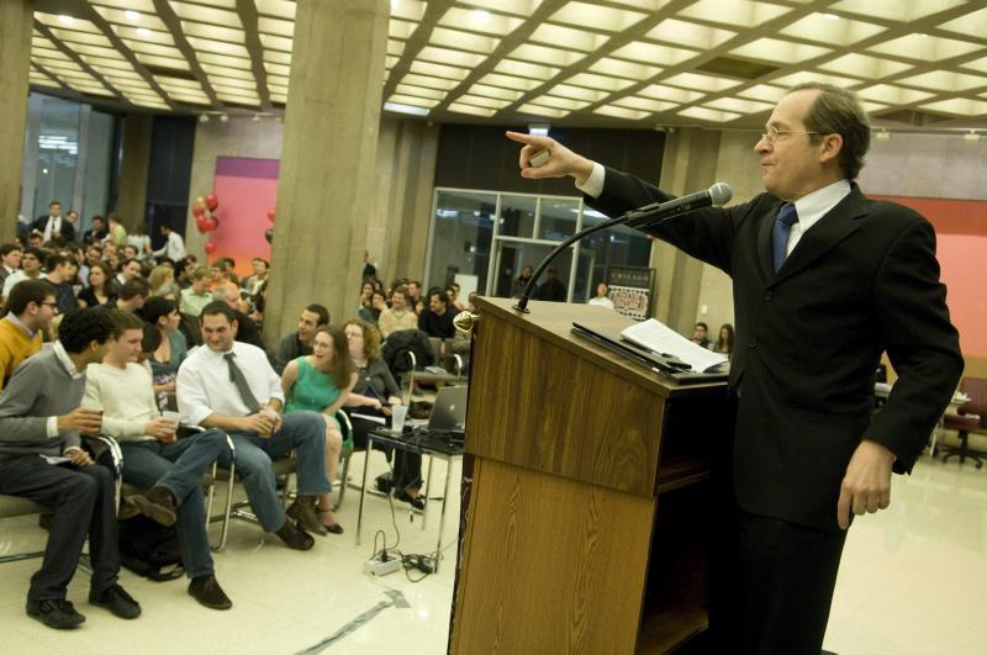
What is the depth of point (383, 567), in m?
4.938
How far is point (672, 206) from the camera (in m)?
1.953
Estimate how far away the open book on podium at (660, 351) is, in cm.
205.3
